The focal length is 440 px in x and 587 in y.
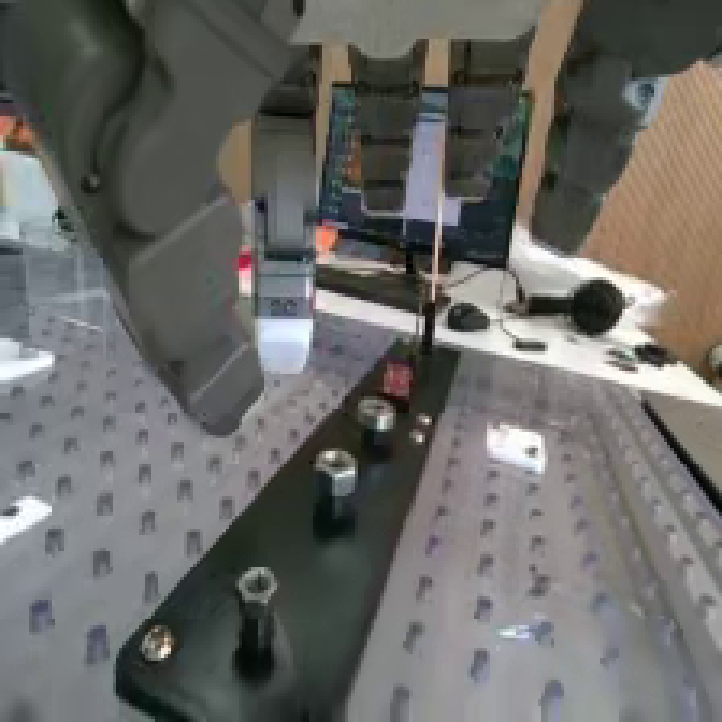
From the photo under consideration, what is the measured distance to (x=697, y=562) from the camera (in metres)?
0.23

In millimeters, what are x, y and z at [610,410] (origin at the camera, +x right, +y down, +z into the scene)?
(226, 36, 405)

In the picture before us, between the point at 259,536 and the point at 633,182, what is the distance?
2729 millimetres

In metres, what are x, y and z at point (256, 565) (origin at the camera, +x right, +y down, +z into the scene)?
(-0.044, 0.062, 0.176)

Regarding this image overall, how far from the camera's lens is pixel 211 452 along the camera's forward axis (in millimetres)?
254

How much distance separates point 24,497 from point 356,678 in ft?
0.54

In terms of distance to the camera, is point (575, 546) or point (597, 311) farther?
point (597, 311)

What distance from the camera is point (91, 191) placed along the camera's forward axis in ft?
0.22

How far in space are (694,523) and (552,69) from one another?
284.6cm

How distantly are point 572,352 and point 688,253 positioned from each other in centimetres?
202.1

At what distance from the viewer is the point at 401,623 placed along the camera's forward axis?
17.0 cm

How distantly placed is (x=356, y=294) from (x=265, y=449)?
2.565 ft

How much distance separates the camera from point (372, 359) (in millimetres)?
431

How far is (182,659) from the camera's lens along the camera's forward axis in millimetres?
138

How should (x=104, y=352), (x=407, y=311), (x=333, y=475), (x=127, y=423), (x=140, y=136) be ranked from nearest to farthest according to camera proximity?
1. (x=140, y=136)
2. (x=333, y=475)
3. (x=127, y=423)
4. (x=104, y=352)
5. (x=407, y=311)

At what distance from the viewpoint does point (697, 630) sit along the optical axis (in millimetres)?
188

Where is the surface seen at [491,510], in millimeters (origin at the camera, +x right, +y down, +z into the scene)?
(69, 63, 242)

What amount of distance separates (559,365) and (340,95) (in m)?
0.84

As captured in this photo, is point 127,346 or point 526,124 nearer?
point 127,346

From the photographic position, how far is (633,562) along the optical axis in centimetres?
22.1

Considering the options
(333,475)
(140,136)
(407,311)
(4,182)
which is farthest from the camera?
(4,182)

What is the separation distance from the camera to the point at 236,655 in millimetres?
142

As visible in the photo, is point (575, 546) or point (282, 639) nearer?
point (282, 639)
